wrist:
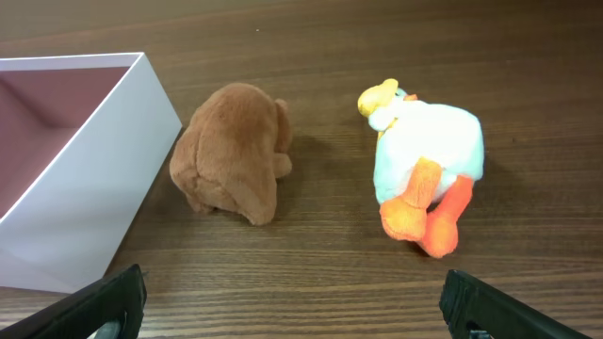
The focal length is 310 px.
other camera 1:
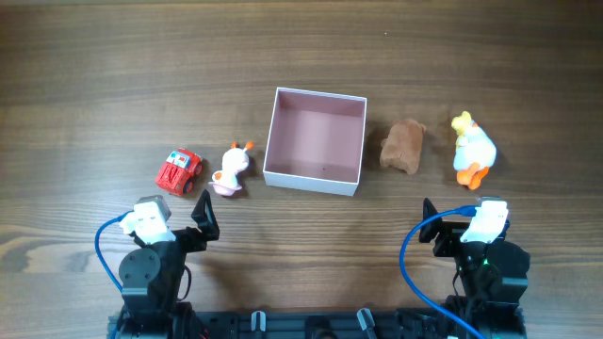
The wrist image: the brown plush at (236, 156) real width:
0.095 m
